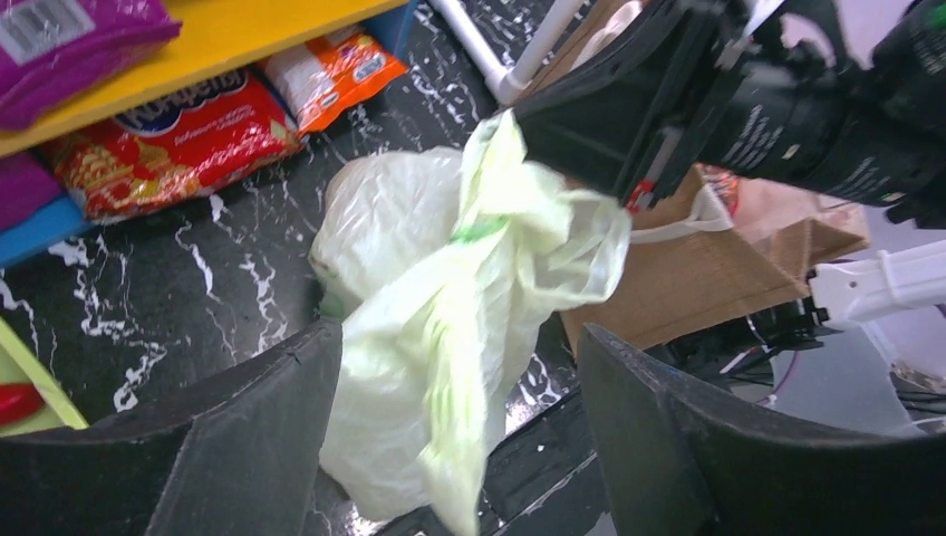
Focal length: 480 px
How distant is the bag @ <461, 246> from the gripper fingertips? 6.1 cm.
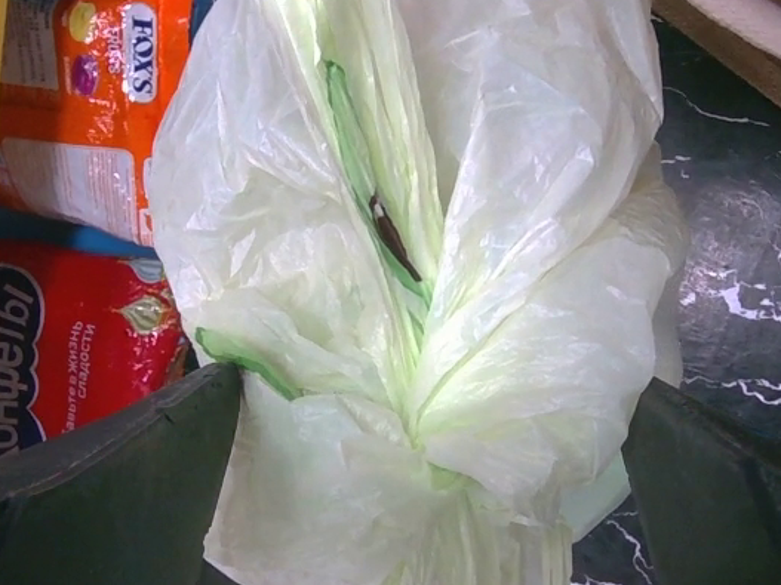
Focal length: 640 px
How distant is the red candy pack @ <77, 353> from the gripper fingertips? 25.0 cm.
